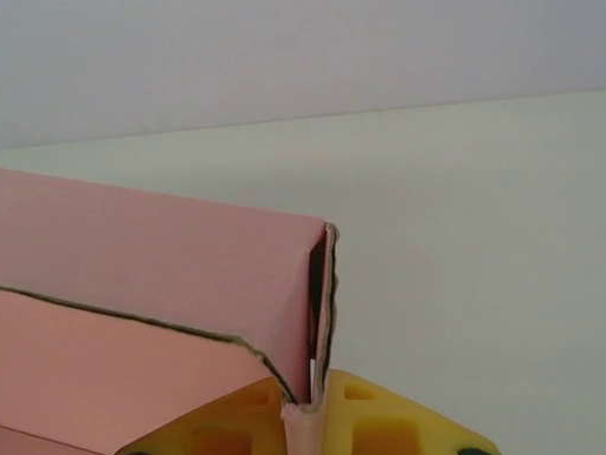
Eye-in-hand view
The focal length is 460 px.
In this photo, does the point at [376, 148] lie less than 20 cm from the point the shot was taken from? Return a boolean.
False
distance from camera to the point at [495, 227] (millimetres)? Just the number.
388
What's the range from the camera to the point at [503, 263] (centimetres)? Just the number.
36.5
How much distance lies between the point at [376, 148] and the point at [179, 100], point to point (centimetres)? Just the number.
22.2
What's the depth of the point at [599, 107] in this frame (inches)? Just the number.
18.1
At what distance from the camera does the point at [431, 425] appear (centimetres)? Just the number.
7.0
